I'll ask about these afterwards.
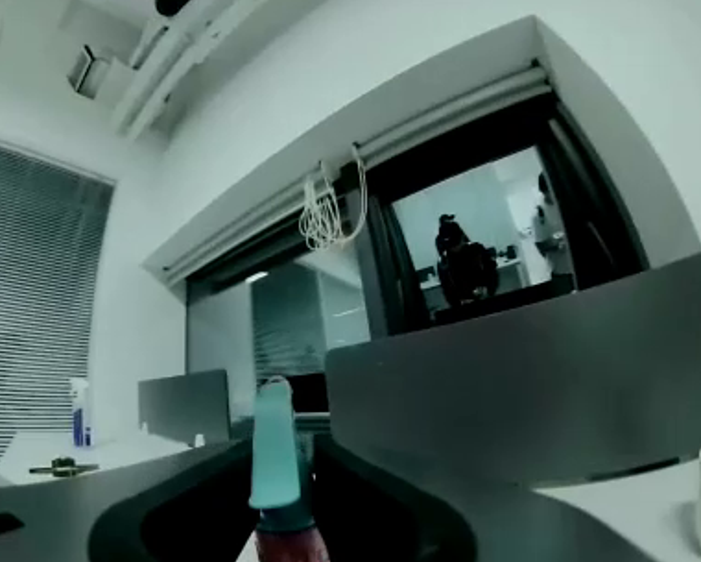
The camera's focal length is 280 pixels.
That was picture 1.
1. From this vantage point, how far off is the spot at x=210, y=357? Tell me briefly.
The camera is 1.56 meters from the spot at x=210, y=357.
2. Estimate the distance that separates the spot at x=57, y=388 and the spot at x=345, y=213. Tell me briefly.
1.64 meters or so.
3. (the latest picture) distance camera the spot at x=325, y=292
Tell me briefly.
It's 1.37 meters away.
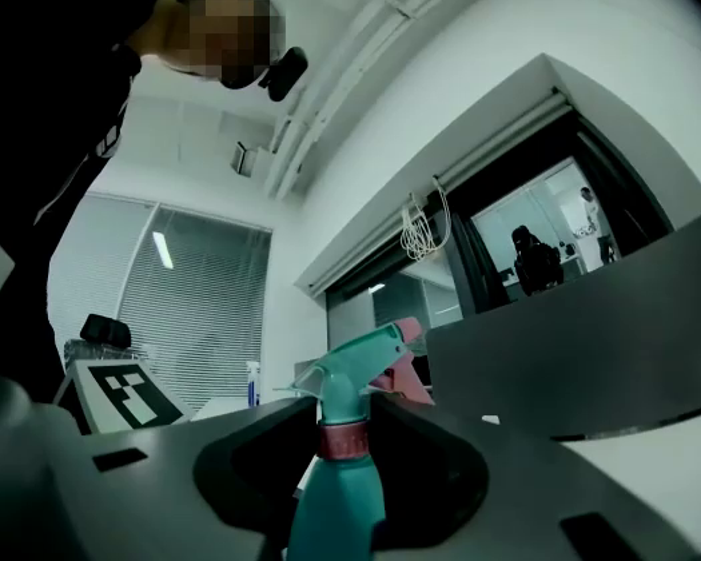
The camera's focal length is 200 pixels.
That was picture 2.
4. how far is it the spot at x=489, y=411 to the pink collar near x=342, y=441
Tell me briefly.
I get 0.38 meters.
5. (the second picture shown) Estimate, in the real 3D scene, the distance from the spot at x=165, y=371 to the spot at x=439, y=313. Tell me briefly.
I'd say 2.22 meters.
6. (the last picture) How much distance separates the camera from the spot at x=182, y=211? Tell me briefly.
Its depth is about 1.53 meters.
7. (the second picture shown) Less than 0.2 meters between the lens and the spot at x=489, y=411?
no
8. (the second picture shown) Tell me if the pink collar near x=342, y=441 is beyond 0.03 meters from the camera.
yes
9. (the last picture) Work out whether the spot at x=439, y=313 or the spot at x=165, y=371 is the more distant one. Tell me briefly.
The spot at x=439, y=313 is deeper.
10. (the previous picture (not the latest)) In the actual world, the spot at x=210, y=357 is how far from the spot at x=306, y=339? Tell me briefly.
Somewhere around 0.71 meters.
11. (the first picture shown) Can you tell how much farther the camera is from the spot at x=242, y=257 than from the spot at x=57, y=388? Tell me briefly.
Depth difference is 0.77 meters.
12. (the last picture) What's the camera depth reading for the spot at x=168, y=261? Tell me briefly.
I'd estimate 1.35 meters.
